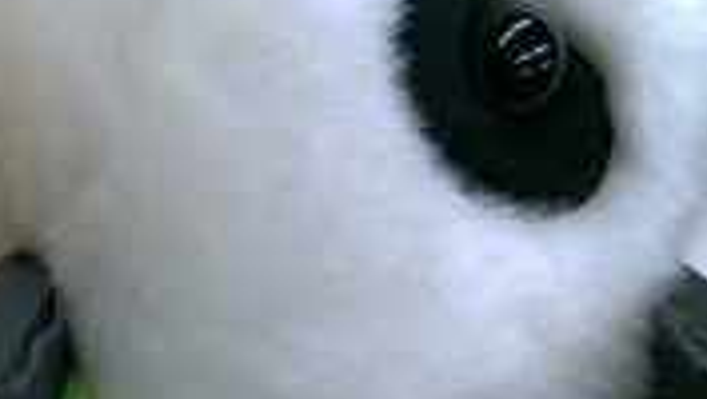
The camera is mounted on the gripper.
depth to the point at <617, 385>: 8.1cm
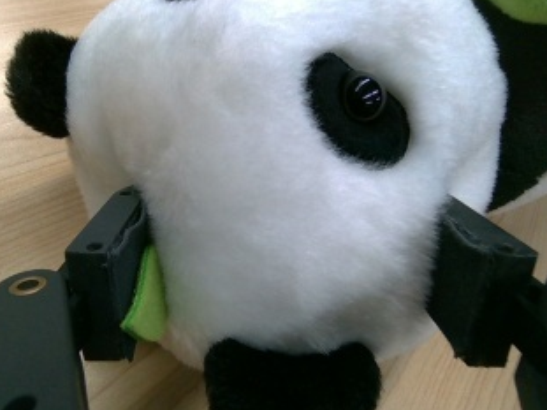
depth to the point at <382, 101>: 8.4cm
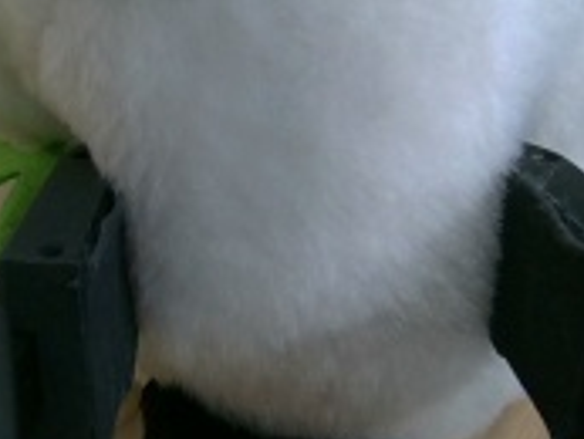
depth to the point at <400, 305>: 8.1cm
